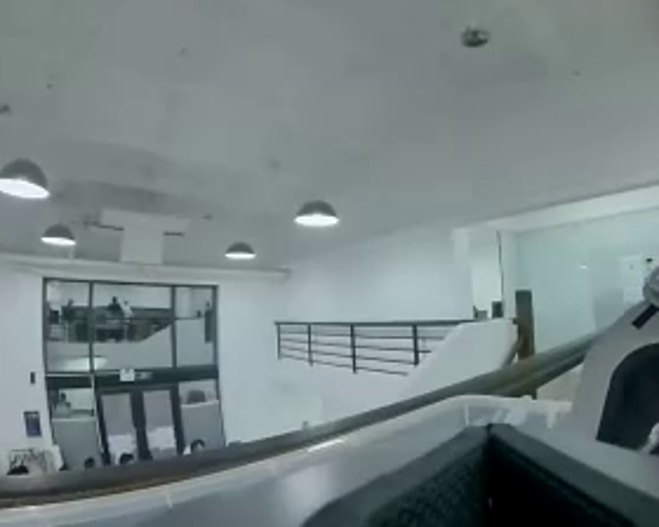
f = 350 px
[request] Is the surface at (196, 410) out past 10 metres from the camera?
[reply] No.
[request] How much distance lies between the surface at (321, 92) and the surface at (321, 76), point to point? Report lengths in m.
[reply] 0.30 metres.
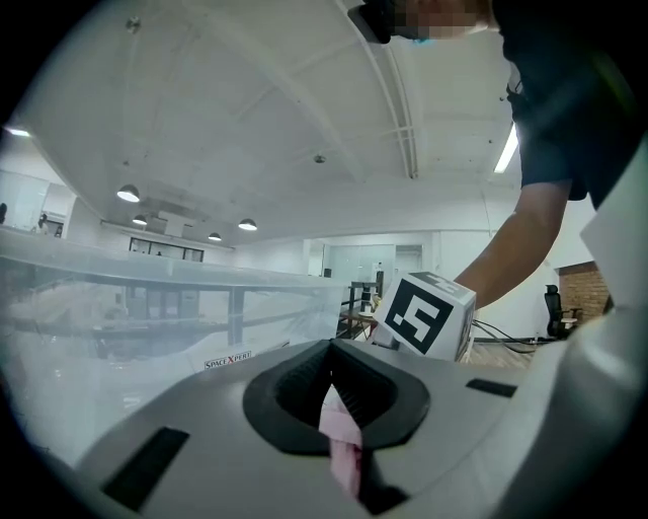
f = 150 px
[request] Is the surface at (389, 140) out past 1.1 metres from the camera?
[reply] Yes.
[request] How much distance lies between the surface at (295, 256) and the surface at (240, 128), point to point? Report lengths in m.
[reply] 3.79 metres.
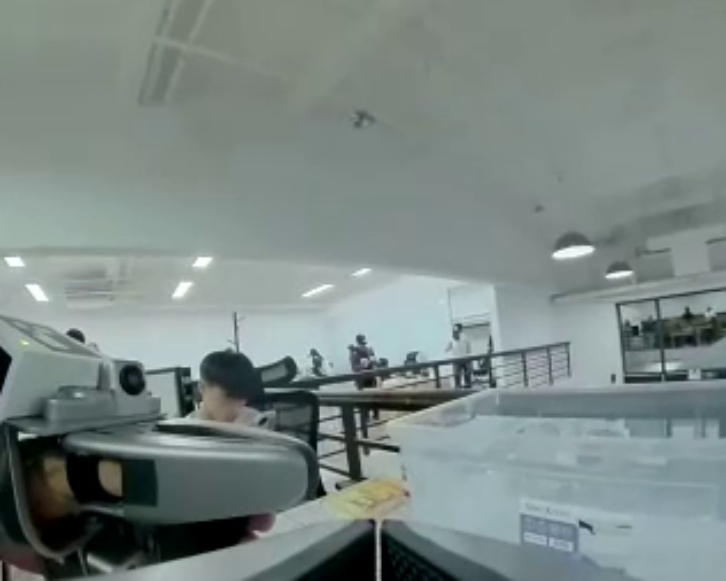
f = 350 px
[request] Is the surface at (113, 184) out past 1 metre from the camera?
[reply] Yes.
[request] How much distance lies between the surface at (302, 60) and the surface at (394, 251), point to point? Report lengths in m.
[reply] 2.17 metres.
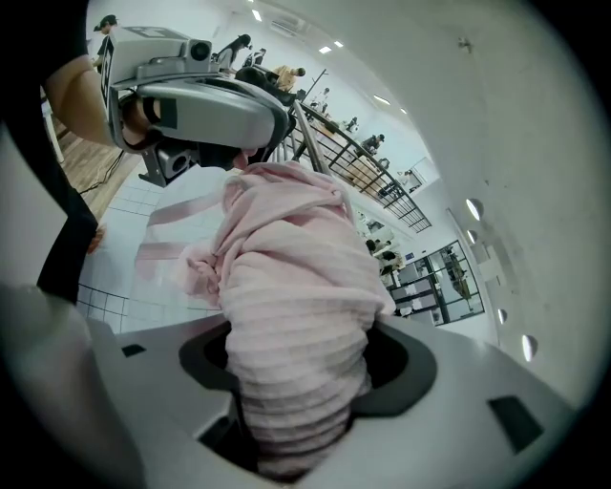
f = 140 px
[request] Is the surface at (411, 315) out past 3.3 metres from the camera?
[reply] Yes.
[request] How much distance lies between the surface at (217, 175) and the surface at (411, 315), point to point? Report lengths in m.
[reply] 9.42 metres.
